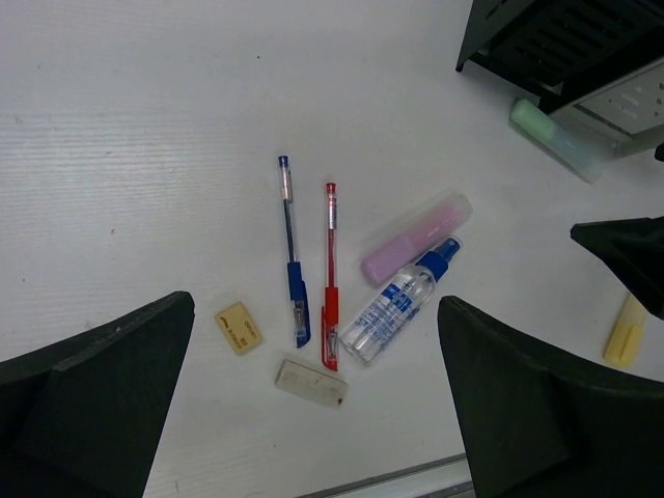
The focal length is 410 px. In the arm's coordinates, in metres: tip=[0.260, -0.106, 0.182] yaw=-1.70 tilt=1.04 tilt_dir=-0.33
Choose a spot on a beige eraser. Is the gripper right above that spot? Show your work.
Beige eraser: pixel (239, 327)
Where the gripper would land: (251, 304)
Offset right in the image: about -0.010 m
Offset up in the image: about -0.016 m
Image right, in the arm's axes = (cos(yaw), sin(yaw)) = (cos(-1.70), sin(-1.70)) = (-0.129, -0.992)
Image up, in the arm's axes = (-sin(yaw), cos(yaw)) = (0.992, -0.129)
Move = offset right * image right + offset up * image up = -0.010 * (-0.129, -0.992) + (-0.016) * (0.992, -0.129) = (-0.015, 0.012) m
Goal = tip + move = (0.260, -0.106) + (-0.015, 0.012) = (0.245, -0.094) m
Length of the move = sqrt((-0.015)^2 + 0.012^2) = 0.019 m
Lined up (within 0.02 m)? 0.019 < 0.02, so yes
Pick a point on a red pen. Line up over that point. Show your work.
Red pen: pixel (330, 275)
Where the gripper would land: (251, 304)
Offset right in the image: about 0.060 m
Offset up in the image: about 0.023 m
Image right, in the arm's axes = (cos(yaw), sin(yaw)) = (cos(-1.70), sin(-1.70)) = (-0.129, -0.992)
Image up, in the arm's axes = (-sin(yaw), cos(yaw)) = (0.992, -0.129)
Move = offset right * image right + offset up * image up = 0.060 * (-0.129, -0.992) + 0.023 * (0.992, -0.129) = (0.015, -0.062) m
Goal = tip + move = (0.260, -0.106) + (0.015, -0.062) = (0.275, -0.168) m
Length of the move = sqrt(0.015^2 + (-0.062)^2) = 0.064 m
Lined up to begin with (within 0.02 m)? 0.064 >= 0.02, so no
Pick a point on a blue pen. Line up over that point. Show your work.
Blue pen: pixel (292, 249)
Where the gripper would land: (251, 304)
Offset right in the image: about 0.028 m
Offset up in the image: about 0.042 m
Image right, in the arm's axes = (cos(yaw), sin(yaw)) = (cos(-1.70), sin(-1.70)) = (-0.129, -0.992)
Image up, in the arm's axes = (-sin(yaw), cos(yaw)) = (0.992, -0.129)
Move = offset right * image right + offset up * image up = 0.028 * (-0.129, -0.992) + 0.042 * (0.992, -0.129) = (0.038, -0.033) m
Goal = tip + move = (0.260, -0.106) + (0.038, -0.033) = (0.298, -0.139) m
Length of the move = sqrt(0.038^2 + (-0.033)^2) = 0.050 m
Lined up to begin with (within 0.02 m)? 0.050 >= 0.02, so no
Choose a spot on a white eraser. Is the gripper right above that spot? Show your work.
White eraser: pixel (310, 382)
Where the gripper would land: (251, 304)
Offset right in the image: about 0.044 m
Offset up in the image: about -0.058 m
Image right, in the arm's axes = (cos(yaw), sin(yaw)) = (cos(-1.70), sin(-1.70)) = (-0.129, -0.992)
Image up, in the arm's axes = (-sin(yaw), cos(yaw)) = (0.992, -0.129)
Move = offset right * image right + offset up * image up = 0.044 * (-0.129, -0.992) + (-0.058) * (0.992, -0.129) = (-0.063, -0.036) m
Goal = tip + move = (0.260, -0.106) + (-0.063, -0.036) = (0.197, -0.142) m
Length of the move = sqrt((-0.063)^2 + (-0.036)^2) = 0.073 m
Lined up (within 0.02 m)? 0.073 >= 0.02, so no
